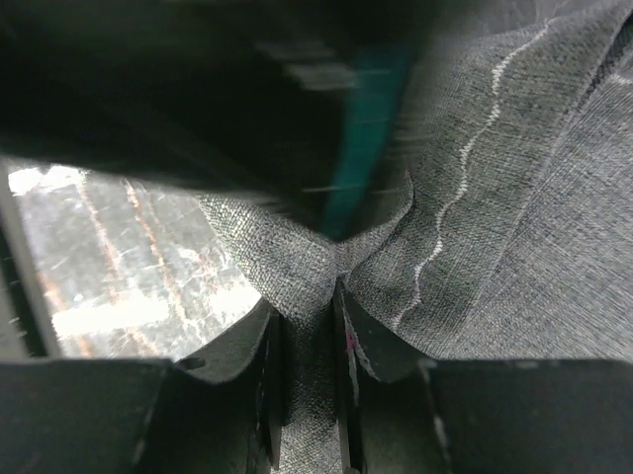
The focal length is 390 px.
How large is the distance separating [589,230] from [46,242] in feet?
0.761

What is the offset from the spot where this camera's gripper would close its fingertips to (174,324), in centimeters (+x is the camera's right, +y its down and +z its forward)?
(-6.3, 1.9, 2.8)

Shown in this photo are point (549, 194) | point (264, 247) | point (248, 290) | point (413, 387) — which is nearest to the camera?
point (413, 387)

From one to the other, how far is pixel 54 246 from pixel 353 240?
0.493 feet

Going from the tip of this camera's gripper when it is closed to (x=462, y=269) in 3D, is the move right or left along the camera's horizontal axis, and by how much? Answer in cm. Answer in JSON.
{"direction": "right", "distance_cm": 5.3}

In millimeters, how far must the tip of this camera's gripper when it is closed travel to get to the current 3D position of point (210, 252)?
49

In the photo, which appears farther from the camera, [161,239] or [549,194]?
[161,239]

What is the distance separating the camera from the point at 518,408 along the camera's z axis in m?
0.032

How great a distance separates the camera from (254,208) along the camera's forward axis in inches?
4.12

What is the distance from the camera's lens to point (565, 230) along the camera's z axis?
0.437 ft

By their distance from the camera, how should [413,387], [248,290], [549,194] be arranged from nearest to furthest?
[413,387] < [549,194] < [248,290]

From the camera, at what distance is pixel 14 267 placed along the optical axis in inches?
7.66

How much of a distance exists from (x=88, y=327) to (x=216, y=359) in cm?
14.5

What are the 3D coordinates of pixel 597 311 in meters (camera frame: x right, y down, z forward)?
(0.100, 0.026, 0.135)

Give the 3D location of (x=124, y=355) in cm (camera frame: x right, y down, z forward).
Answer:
(-9.3, 5.8, 18.7)

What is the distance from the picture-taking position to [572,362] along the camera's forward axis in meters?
0.034

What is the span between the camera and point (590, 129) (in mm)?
126

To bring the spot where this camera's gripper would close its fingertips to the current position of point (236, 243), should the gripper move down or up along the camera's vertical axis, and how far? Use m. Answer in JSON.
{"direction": "up", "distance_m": 0.019}

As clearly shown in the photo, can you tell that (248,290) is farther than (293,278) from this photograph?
Yes

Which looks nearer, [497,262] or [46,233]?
[497,262]

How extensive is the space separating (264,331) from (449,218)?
0.075 meters

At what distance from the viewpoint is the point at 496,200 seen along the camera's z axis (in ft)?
0.414

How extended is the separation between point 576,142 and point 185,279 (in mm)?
159

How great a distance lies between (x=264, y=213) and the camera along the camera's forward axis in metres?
0.105

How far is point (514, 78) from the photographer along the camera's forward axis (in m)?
0.114

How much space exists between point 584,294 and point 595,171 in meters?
0.043

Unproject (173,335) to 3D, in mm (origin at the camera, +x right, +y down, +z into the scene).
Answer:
(-65, 45, 179)
